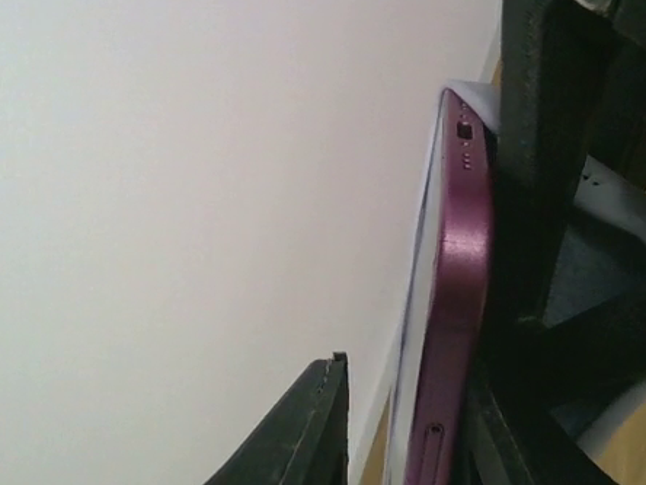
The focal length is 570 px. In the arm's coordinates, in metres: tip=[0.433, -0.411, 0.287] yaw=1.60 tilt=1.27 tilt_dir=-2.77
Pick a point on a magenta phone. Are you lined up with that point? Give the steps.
Magenta phone: pixel (454, 239)
Going straight down, the gripper lands at: (403, 393)
Gap right in the image ≈ 0.023 m
Gap up in the image ≈ 0.014 m
Image right, in the arm's axes = (cos(yaw), sin(yaw)) = (cos(1.60), sin(1.60)) = (-0.029, 1.000)
Image up, in the arm's axes = (-sin(yaw), cos(yaw)) = (-1.000, -0.029)
Move = gap right × image right + gap up × image up = 0.023 × (-0.029, 1.000) + 0.014 × (-1.000, -0.029) = (-0.015, 0.023) m
Goal = tip + move = (0.433, -0.411) + (-0.015, 0.023) = (0.418, -0.388) m
Distance to move = √((-0.015)² + 0.023²) = 0.027 m
Lined up (within 0.02 m)? 0.027 ≥ 0.02, so no
